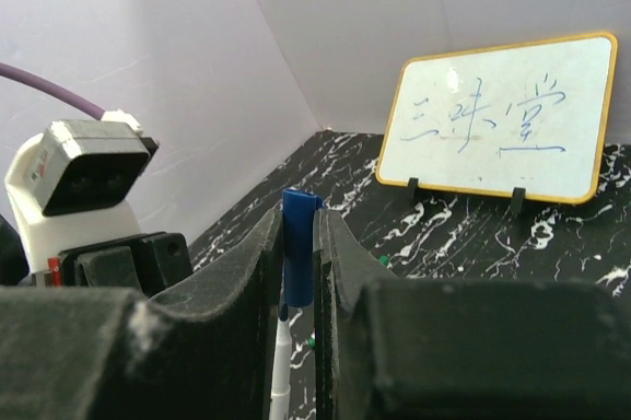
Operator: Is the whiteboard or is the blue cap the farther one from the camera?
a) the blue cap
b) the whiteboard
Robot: b) the whiteboard
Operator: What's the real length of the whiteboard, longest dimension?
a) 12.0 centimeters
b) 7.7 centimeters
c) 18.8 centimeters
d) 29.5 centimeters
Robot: d) 29.5 centimeters
